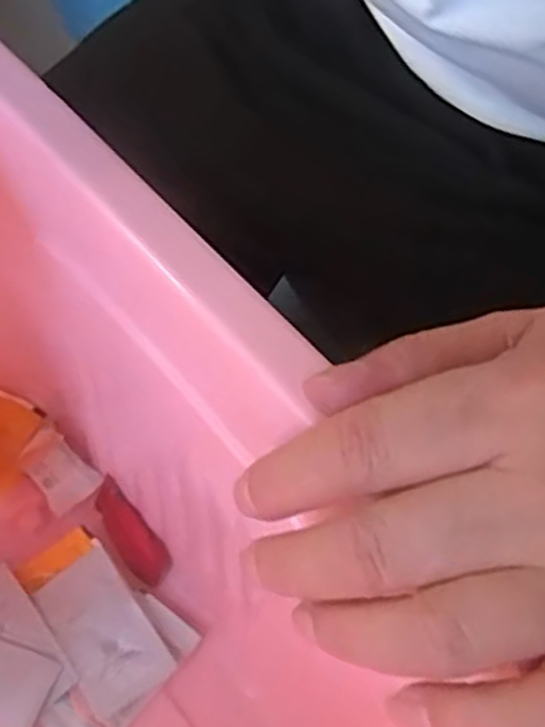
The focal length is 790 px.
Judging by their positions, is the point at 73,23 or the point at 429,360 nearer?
the point at 429,360

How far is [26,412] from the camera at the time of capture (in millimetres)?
494

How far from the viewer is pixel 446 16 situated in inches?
12.13

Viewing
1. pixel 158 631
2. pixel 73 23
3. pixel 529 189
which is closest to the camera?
pixel 529 189

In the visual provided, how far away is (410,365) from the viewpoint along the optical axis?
0.19 meters

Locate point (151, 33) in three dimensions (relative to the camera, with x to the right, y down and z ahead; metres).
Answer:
(-0.070, -0.193, 0.483)

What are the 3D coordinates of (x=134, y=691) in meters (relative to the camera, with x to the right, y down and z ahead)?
(-0.074, 0.176, 0.414)

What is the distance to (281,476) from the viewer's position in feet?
0.61

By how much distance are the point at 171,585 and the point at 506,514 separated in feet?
1.09

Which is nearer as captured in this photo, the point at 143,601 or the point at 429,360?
the point at 429,360

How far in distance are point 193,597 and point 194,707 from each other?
0.198ft

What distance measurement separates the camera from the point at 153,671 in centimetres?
42.0

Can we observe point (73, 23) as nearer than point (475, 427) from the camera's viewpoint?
No

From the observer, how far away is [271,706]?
1.401 ft

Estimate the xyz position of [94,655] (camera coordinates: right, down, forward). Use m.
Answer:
(-0.097, 0.161, 0.426)

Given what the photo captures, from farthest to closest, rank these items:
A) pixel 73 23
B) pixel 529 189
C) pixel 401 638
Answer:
pixel 73 23
pixel 529 189
pixel 401 638

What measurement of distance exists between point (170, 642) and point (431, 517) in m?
0.31

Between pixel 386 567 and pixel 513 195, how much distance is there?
249mm

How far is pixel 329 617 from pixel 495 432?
0.06 meters

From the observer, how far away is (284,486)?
185mm

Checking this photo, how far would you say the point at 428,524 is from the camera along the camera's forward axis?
0.535ft

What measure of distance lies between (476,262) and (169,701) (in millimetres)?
287

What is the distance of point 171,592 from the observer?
459mm
